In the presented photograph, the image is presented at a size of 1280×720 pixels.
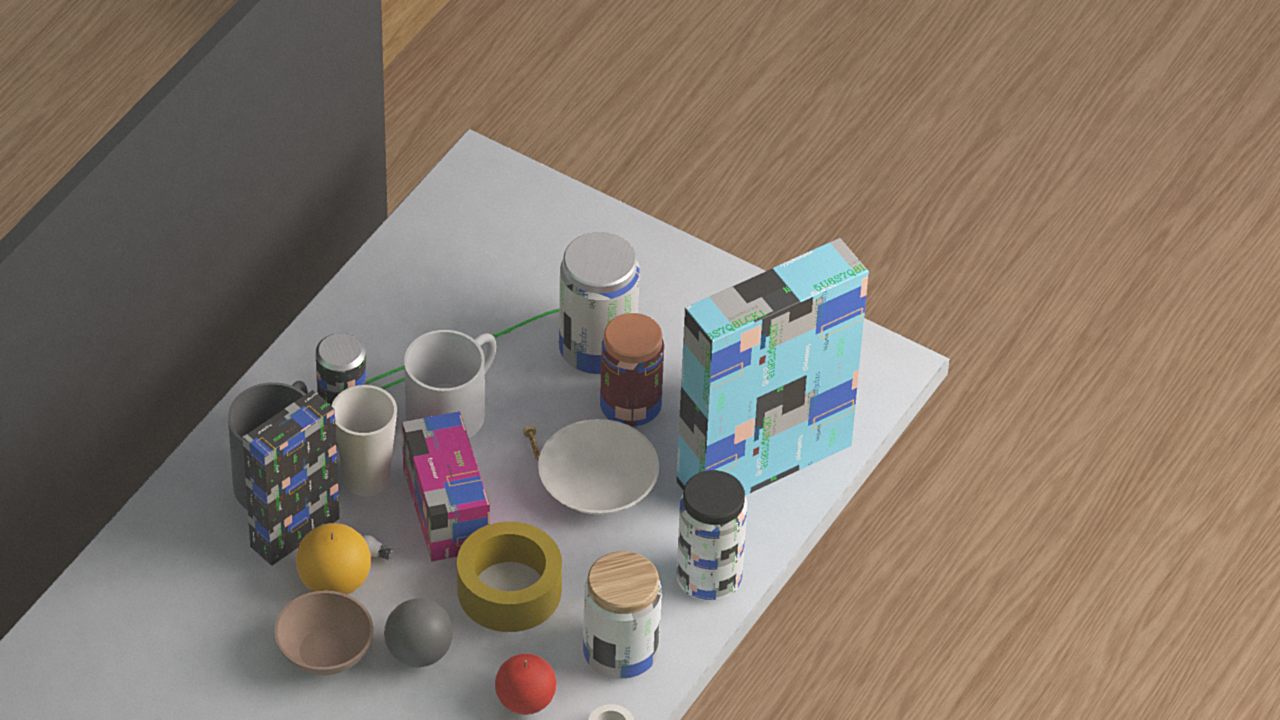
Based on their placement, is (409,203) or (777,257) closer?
(409,203)

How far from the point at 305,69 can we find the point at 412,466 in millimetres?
526

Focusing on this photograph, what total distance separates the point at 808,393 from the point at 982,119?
156.2 cm

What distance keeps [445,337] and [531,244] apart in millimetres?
243

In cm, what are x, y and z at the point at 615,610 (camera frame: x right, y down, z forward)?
(-2.5, 25.4, 445.5)

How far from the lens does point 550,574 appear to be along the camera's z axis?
4570 millimetres

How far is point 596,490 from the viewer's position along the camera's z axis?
15.422 ft

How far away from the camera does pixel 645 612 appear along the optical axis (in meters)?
4.467

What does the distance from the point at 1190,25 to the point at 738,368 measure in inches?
75.42

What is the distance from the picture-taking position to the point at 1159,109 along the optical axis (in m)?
6.144

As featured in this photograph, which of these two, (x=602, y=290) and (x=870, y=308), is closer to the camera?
(x=602, y=290)

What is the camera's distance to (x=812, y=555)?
561.3 cm

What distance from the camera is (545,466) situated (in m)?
4.694

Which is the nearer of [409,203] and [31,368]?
[31,368]

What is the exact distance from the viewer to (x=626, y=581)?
446.9 cm

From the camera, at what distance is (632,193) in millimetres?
6015

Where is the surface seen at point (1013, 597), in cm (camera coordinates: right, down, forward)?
(47.4, 30.1, 557.6)
